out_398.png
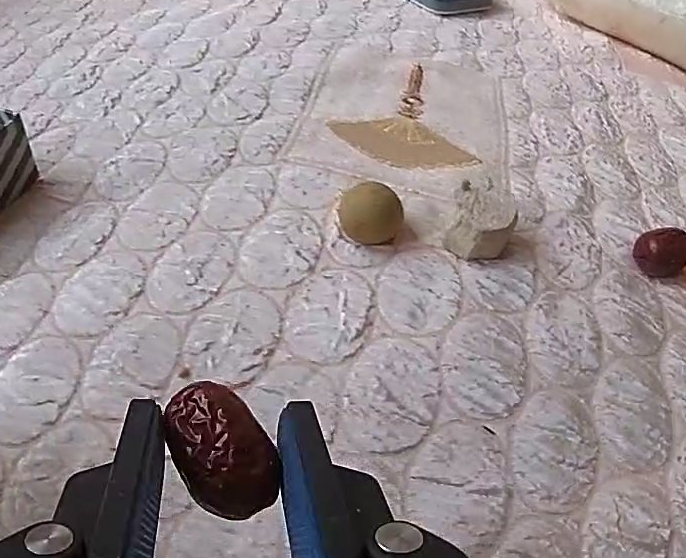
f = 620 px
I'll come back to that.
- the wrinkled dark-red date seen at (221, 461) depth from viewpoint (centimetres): 10.6
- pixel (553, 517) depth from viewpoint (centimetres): 16.6
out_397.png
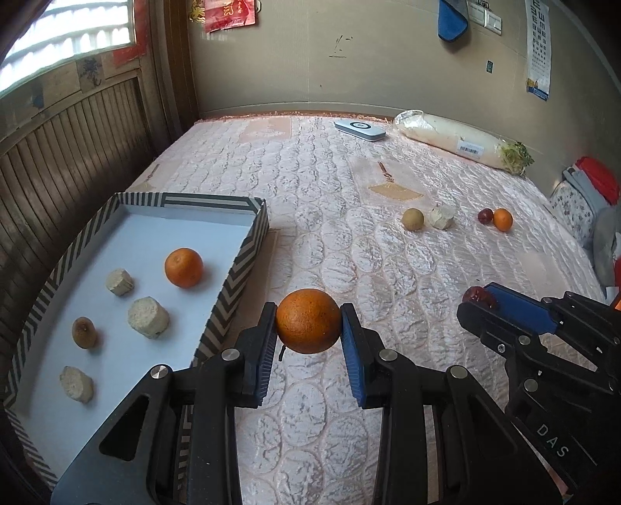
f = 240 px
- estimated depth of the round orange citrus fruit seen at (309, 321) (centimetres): 10.0
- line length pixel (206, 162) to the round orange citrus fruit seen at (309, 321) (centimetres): 34.9
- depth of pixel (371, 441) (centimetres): 11.3
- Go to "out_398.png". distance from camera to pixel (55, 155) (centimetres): 27.2
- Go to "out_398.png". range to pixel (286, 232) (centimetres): 24.2
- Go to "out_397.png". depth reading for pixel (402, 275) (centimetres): 20.1
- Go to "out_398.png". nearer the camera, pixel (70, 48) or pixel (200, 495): pixel (200, 495)
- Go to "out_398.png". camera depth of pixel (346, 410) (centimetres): 18.8
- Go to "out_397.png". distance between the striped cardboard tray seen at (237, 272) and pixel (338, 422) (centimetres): 12.6
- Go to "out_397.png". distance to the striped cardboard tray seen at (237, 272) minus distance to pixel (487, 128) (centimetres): -47.0
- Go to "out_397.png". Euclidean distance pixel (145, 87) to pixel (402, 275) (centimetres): 70.9
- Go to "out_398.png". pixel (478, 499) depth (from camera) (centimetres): 17.0
